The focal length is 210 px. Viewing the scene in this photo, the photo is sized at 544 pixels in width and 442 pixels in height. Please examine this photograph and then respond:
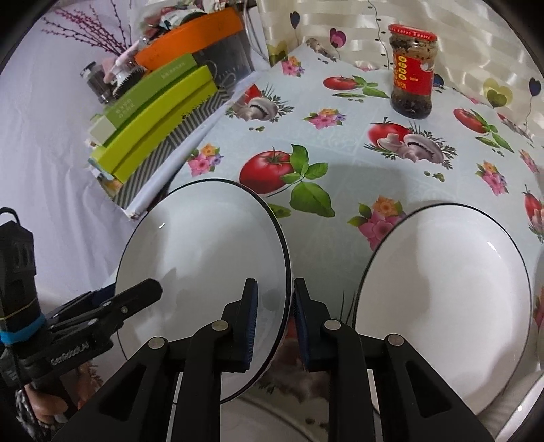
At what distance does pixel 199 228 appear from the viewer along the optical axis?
0.17 m

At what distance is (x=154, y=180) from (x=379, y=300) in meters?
0.38

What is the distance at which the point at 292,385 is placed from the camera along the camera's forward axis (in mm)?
128

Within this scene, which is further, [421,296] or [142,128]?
[142,128]

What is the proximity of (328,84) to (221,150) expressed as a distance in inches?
9.33

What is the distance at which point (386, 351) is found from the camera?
6.0 cm

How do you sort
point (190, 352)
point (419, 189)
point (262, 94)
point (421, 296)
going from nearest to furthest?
1. point (190, 352)
2. point (421, 296)
3. point (419, 189)
4. point (262, 94)

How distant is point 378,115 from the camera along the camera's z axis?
9.17 inches

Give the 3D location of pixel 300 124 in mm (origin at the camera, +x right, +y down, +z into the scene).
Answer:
(40, -148, 263)

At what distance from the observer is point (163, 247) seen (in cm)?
17.6

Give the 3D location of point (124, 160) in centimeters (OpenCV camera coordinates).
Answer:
(-24.9, -12.0, 27.7)

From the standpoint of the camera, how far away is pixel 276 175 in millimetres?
229

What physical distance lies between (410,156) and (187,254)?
9.90 inches

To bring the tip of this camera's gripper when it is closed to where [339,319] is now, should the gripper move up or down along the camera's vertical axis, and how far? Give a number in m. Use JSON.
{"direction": "down", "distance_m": 0.030}

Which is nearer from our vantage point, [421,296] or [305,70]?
[421,296]

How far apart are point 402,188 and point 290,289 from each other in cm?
15.4

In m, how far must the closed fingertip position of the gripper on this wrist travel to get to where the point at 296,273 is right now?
0.05

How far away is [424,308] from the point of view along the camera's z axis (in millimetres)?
122

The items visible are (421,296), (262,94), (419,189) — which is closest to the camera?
(421,296)

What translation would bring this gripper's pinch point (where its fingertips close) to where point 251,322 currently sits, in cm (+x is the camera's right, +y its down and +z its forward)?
(-1.0, 0.3, -4.5)

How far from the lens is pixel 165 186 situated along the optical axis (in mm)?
338

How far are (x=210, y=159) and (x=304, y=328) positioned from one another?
26.7cm

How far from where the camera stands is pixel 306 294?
0.325ft

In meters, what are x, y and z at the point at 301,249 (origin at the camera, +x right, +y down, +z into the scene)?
(0.026, 0.016, 0.179)

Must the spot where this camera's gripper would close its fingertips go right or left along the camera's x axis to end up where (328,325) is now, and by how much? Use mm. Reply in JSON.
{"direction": "right", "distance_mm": 22}

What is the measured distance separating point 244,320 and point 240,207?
0.10 meters

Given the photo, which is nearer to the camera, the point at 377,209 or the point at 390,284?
the point at 390,284
